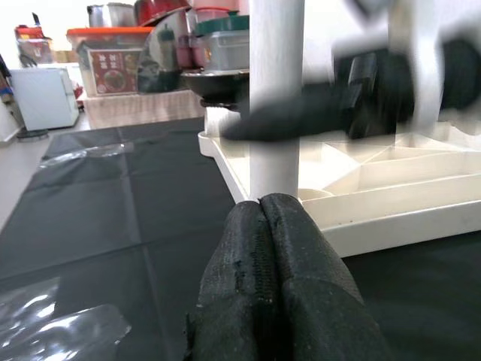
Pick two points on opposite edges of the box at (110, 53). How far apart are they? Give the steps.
True size ≈ 24.1 cm
Opposite edges: (110, 28), (111, 95)
Size in pixels = √((111 - 110)² + (95 - 28)²) = 67 px
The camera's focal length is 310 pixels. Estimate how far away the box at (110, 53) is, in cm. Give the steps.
Distance = focal length × true size / size in pixels = 310 × 24.1 / 67 = 111.5 cm
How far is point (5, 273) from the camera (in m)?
0.28
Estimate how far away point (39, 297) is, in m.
0.25
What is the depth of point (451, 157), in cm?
40.9
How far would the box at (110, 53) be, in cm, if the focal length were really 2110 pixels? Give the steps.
Distance = focal length × true size / size in pixels = 2110 × 24.1 / 67 = 759.0 cm
